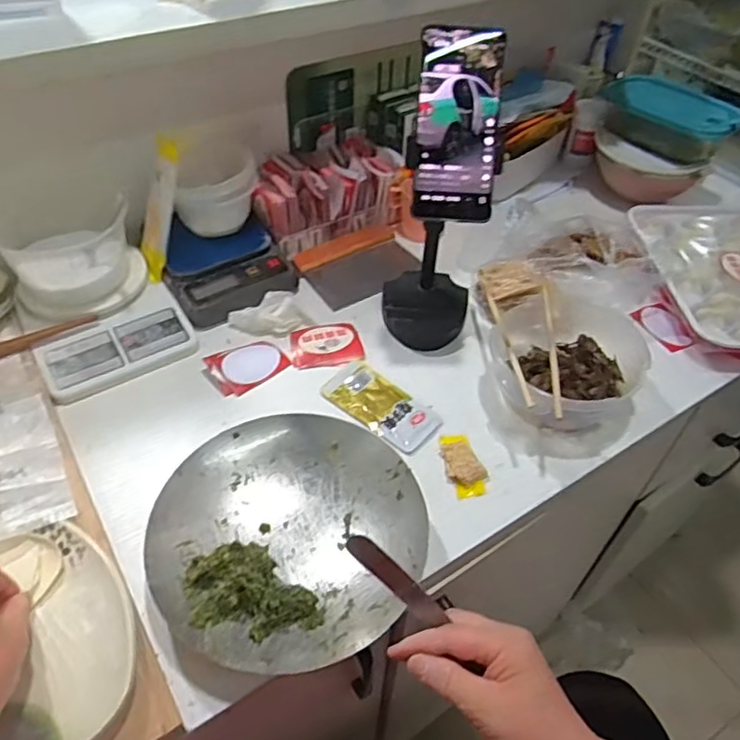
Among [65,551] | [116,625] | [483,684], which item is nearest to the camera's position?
[483,684]

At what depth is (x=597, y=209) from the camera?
2.872 feet

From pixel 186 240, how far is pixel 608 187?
63.4cm

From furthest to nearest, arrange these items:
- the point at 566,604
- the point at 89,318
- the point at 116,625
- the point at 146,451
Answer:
the point at 566,604 > the point at 89,318 > the point at 146,451 > the point at 116,625

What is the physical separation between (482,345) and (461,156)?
0.775ft

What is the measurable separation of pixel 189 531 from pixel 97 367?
24.0 cm

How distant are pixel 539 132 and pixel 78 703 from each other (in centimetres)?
86.5

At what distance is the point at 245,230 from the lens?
78.5cm

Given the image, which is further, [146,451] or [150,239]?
[150,239]

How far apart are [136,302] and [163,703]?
1.420 feet

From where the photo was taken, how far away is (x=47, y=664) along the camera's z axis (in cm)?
43.1

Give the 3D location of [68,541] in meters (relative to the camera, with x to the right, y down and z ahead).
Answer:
(-0.239, 0.136, 0.483)

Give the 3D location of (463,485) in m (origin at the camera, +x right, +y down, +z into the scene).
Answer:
(0.088, 0.108, 0.571)

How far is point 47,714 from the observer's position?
408mm

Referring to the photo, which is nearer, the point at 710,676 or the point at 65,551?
the point at 65,551

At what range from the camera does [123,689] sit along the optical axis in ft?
1.325

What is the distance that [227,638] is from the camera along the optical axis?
0.448m

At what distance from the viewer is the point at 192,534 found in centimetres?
51.3

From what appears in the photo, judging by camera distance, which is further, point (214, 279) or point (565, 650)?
point (565, 650)

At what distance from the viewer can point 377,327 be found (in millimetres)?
716

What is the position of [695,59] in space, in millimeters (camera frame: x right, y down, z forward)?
(856, -817, 1599)

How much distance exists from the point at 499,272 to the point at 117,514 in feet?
1.612

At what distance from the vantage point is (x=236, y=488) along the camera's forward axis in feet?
1.801
